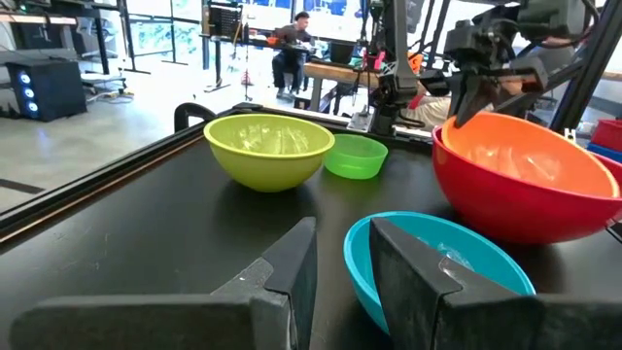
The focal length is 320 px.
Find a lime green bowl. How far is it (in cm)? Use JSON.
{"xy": [270, 134], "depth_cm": 55.7}
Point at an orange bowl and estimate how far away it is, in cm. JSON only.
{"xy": [510, 146], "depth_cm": 50.4}
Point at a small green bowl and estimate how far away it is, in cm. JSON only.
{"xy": [344, 158], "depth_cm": 52.7}
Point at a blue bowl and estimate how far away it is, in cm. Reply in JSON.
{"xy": [454, 239], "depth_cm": 32.0}
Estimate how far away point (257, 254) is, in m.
0.33
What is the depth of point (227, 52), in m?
3.71
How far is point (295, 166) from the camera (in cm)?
41.5
